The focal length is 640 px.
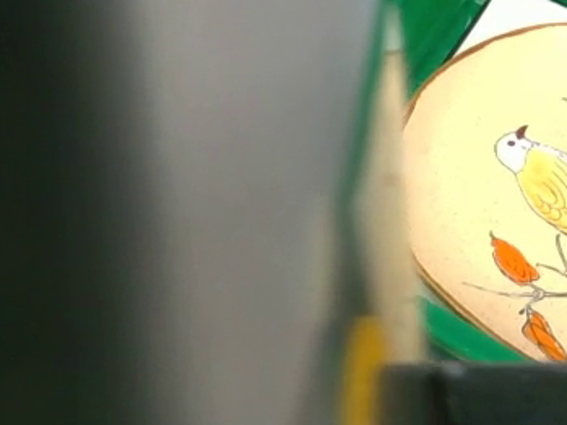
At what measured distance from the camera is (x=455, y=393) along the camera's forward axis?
42mm

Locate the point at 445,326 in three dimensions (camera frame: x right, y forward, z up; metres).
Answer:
(0.062, 0.256, -0.044)

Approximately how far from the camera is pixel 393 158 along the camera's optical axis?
320 millimetres

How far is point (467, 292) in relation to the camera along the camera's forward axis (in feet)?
0.97

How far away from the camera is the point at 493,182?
1.070 ft

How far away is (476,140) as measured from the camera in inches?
13.17

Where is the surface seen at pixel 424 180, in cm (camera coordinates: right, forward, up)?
(6.9, 32.1, 1.6)

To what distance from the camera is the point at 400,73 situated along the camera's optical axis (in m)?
0.36

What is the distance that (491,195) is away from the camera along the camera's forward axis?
32.3cm

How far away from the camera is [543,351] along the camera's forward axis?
0.28 meters

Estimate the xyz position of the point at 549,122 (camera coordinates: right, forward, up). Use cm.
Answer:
(13.9, 34.0, 4.8)

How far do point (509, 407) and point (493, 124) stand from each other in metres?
0.32

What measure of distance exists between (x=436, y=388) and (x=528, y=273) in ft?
0.93

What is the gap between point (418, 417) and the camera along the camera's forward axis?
44mm
